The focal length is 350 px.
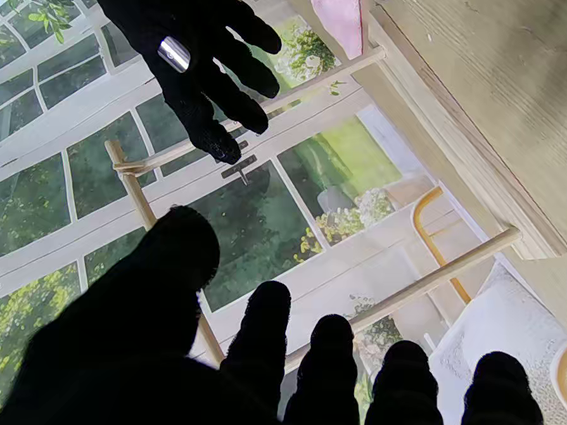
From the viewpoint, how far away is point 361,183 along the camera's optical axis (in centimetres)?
61.0

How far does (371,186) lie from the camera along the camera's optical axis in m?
0.61

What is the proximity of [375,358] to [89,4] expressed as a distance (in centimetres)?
105.9

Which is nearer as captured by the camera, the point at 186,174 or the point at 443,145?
the point at 443,145

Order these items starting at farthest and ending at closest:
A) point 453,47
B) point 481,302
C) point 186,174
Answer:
1. point 186,174
2. point 481,302
3. point 453,47

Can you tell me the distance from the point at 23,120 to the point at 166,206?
17.24 inches

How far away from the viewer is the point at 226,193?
2.112 feet

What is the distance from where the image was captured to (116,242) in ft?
2.07

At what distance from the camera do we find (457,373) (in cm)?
48.2

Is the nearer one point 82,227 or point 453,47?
point 453,47

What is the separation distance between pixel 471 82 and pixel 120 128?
2.260ft

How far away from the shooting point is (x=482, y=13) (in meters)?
0.24

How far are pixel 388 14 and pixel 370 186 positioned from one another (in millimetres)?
310

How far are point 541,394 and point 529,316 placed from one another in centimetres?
10.7

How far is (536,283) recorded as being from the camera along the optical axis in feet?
1.16

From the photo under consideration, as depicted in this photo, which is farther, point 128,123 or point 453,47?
point 128,123

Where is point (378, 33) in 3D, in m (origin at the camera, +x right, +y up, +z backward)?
(0.104, 0.196, -0.377)

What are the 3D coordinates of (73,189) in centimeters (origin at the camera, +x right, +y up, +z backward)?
(-41.9, 4.6, -69.8)

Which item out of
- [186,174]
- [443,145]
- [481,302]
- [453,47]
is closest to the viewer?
[453,47]

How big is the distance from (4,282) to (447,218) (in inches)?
30.85

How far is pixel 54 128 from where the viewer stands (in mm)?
770

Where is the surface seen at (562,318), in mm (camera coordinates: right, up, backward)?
(285, -108, -344)

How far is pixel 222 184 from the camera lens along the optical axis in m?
0.65
